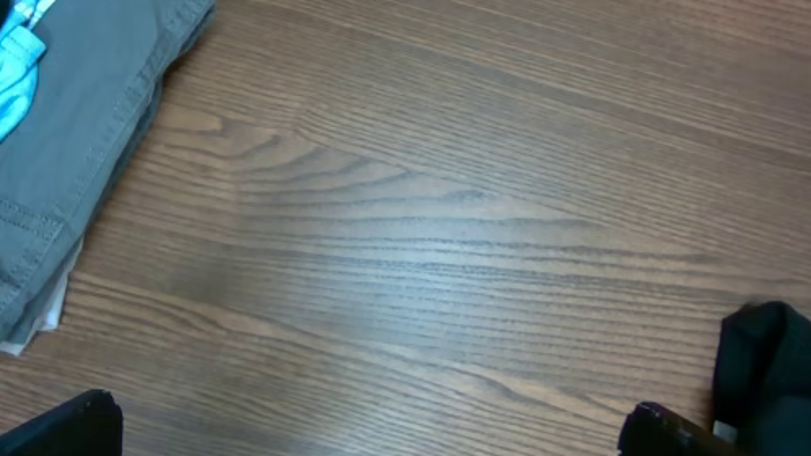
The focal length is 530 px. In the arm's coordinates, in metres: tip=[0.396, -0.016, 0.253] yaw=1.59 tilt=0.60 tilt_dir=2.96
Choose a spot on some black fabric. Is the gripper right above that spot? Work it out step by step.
Black fabric: pixel (802, 393)
Spot straight below the gripper: (318, 335)
Offset right in the image ≈ 0.324 m
Offset up in the image ≈ -0.036 m
Image right, in the arm's axes = (cos(yaw), sin(yaw)) = (cos(1.59), sin(1.59)) = (-0.019, 1.000)
Image up, in the arm's axes = (-sin(yaw), cos(yaw)) = (-1.000, -0.019)
Move = offset right · image right + offset up · image up = 0.324 · (-0.019, 1.000) + (-0.036) · (-1.000, -0.019) = (0.030, 0.325) m
Goal = tip + move = (0.396, -0.016) + (0.030, 0.325) = (0.426, 0.309) m
Distance to move = √(0.030² + 0.325²) = 0.326 m
Lined up (within 0.02 m)? 0.326 ≥ 0.02, so no
